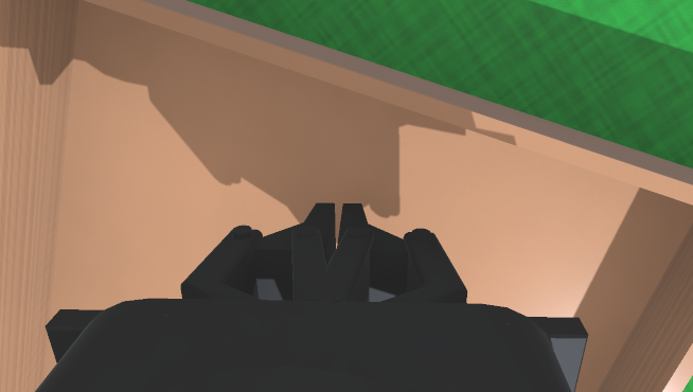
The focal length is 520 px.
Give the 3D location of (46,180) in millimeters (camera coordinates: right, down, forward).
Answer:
(-92, -5, 167)

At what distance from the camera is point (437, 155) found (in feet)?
0.47

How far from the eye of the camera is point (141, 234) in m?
0.17

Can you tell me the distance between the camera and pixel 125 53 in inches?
6.13

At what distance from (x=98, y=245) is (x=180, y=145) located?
0.160 feet

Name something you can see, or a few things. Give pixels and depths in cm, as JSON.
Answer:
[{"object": "tray", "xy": [259, 143], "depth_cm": 15.5}]

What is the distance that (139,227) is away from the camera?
0.17 meters

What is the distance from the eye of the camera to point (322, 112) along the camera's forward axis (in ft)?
0.48

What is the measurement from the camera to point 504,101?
139mm

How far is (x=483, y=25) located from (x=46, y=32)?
117 millimetres

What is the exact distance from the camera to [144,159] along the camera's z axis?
0.17m

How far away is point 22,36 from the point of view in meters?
0.14

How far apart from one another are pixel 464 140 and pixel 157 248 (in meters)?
0.10

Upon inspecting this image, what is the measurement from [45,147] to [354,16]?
10.0 centimetres

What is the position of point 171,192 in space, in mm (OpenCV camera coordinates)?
(-54, -1, 166)
